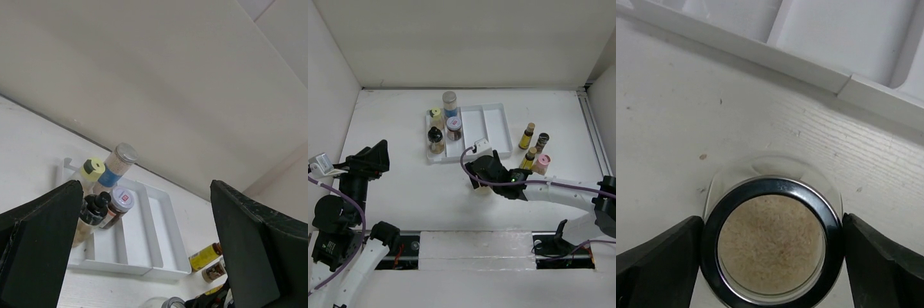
Input: How far back from the lens is the jar located at [771, 253]?
Output: 13.3 cm
Input: How far is the tray located at [844, 27] in front of your fingers, counting only the direction they point?
Output: 17.8 cm
Input: Checking alignment with the tray located at [844, 27]: does the arm go left or right?
Output: Right
